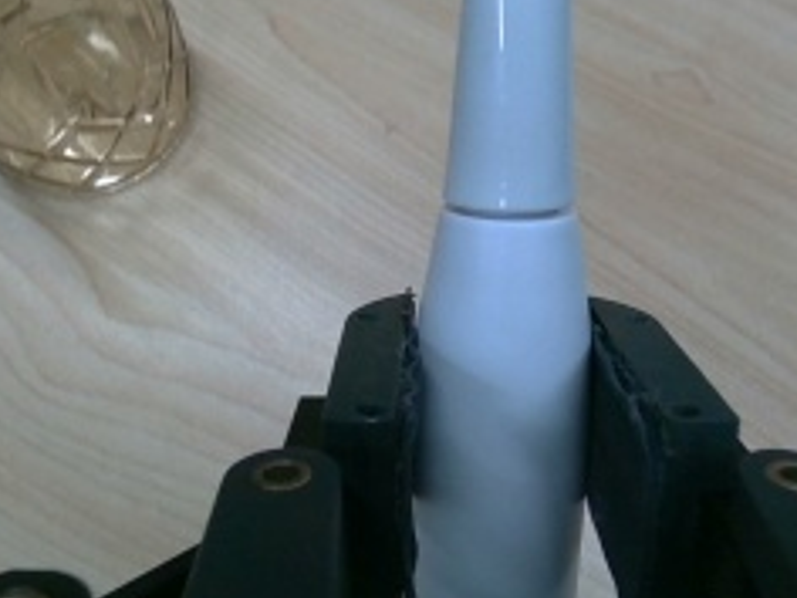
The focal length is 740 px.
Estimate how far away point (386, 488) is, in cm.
7.5
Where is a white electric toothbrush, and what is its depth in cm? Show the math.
Position in the image: (504, 326)
Edge pixels: (423, 309), (585, 312)
Apparent size = sqrt((585 - 423)^2 + (312 - 309)^2) = 162 px
Physical size: about 2.0 cm
Depth = focal length * physical size / apparent size = 740 * 2.0 / 162 = 9.1 cm
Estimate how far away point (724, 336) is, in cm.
22.1
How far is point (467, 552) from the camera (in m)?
0.092
